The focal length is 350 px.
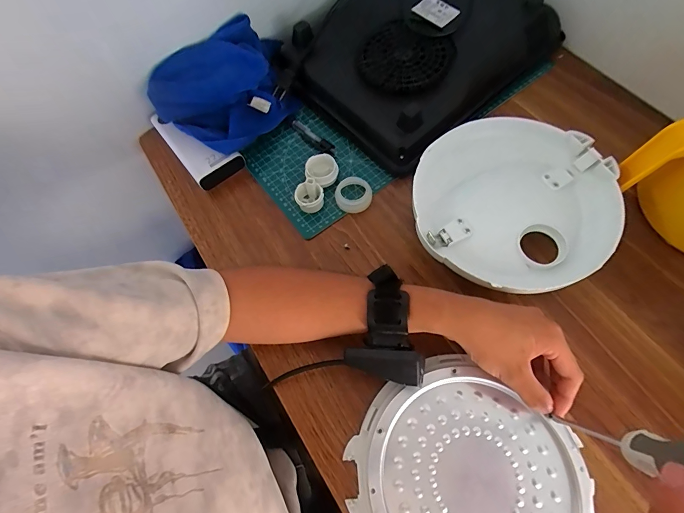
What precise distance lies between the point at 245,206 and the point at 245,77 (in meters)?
0.172

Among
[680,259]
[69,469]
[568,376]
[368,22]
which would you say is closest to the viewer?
[69,469]

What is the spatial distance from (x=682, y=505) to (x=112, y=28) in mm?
716

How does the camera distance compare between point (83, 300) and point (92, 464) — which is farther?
point (83, 300)

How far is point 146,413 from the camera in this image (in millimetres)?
257

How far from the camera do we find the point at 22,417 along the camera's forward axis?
187 mm

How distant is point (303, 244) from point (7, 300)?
0.882ft

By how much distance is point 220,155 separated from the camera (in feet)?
1.476

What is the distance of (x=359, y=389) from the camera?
0.354 metres

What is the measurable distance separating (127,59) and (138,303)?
1.710 feet

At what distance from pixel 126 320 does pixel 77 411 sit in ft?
0.201

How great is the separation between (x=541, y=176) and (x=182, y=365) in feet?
1.369

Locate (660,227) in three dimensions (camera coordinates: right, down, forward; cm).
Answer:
(34.7, -3.2, 38.6)

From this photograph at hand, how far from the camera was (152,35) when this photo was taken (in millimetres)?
518

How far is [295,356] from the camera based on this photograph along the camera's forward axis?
37.4 cm

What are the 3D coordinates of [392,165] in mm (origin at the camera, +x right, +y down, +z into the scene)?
(63, -114, 447)

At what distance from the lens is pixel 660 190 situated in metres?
0.373

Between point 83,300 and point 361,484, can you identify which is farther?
point 361,484

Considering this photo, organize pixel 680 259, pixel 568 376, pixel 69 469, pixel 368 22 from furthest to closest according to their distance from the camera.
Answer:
pixel 368 22
pixel 680 259
pixel 568 376
pixel 69 469

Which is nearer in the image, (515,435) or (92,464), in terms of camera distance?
(92,464)

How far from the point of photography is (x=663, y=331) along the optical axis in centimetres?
35.9

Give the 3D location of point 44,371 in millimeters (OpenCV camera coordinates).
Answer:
(-163, 63, 195)

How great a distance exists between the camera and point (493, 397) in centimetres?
33.3
